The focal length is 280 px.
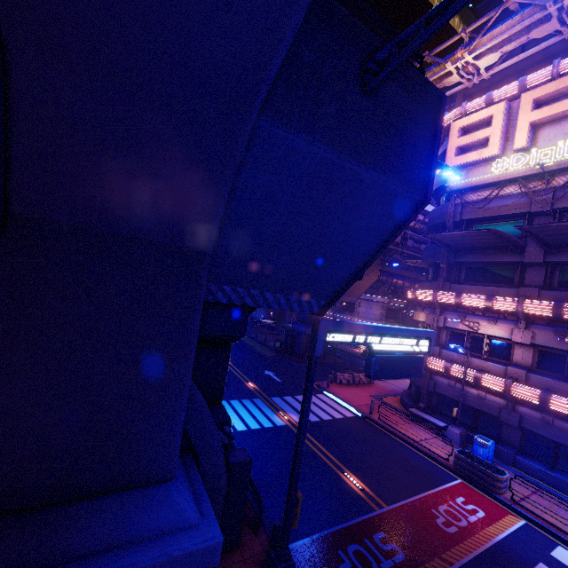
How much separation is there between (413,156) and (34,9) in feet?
22.1

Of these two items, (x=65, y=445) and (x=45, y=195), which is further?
(x=65, y=445)

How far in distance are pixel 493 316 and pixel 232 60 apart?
20.6 metres

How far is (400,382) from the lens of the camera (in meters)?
29.7

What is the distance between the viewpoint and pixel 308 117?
517 cm

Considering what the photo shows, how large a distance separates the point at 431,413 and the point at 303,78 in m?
22.5

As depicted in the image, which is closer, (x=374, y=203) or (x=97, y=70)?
(x=97, y=70)

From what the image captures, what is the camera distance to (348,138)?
223 inches

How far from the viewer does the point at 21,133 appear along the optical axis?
125 inches

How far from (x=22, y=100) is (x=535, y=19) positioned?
900 inches

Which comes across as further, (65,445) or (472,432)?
(472,432)

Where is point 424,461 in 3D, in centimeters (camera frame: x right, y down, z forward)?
(767, 966, 1549)

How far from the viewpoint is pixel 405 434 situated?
17.7 meters

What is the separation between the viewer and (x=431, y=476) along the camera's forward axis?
14180mm

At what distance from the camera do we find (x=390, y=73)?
5.34 metres

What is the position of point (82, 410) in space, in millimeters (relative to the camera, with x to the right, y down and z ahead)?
(-2830, 1780, 3998)

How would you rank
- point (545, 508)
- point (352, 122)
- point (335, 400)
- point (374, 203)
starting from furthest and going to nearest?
point (335, 400), point (545, 508), point (374, 203), point (352, 122)

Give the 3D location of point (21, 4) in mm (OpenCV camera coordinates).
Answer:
(-2422, -2578, 2623)

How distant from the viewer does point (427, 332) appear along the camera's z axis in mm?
9906

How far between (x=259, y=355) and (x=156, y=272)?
29.4 meters

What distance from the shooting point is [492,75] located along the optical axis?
21312 mm

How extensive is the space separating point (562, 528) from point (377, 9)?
84.4 m

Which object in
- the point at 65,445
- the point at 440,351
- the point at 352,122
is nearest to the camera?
the point at 65,445
